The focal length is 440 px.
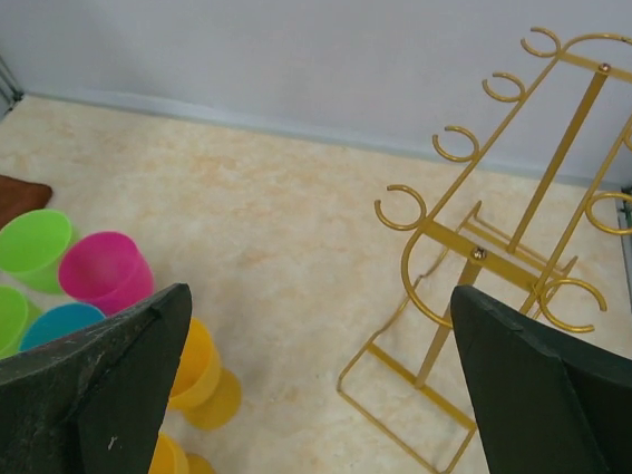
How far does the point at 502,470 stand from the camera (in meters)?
0.11

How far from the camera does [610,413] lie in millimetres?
66

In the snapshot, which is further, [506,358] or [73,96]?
[73,96]

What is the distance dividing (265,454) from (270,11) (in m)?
0.60

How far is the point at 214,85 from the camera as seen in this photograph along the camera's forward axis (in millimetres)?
781

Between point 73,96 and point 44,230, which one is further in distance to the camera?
point 73,96

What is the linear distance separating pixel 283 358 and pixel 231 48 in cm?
49.2

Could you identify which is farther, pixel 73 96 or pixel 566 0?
pixel 73 96

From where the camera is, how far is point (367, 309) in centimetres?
60.5

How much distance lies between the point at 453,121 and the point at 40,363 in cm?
72.3

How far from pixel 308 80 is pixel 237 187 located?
21.2 centimetres

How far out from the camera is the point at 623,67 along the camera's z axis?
56.8 centimetres

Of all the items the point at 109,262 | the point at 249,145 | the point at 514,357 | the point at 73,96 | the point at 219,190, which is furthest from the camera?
the point at 73,96

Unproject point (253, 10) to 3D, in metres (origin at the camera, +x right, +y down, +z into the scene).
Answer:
(-0.092, -0.335, 0.641)

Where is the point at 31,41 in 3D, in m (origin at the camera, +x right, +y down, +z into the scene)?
(-0.521, -0.358, 0.805)

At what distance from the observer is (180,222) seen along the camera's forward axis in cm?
69.4

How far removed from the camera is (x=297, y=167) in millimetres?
749

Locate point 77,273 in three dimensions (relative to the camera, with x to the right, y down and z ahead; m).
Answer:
(-0.261, 0.040, 0.485)

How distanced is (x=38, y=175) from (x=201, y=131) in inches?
11.19

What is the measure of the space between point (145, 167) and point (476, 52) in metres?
0.56

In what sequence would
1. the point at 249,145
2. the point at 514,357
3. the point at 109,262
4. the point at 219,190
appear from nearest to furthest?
the point at 514,357, the point at 109,262, the point at 219,190, the point at 249,145

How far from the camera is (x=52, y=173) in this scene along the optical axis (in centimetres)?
76.0

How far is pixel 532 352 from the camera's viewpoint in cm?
9.0
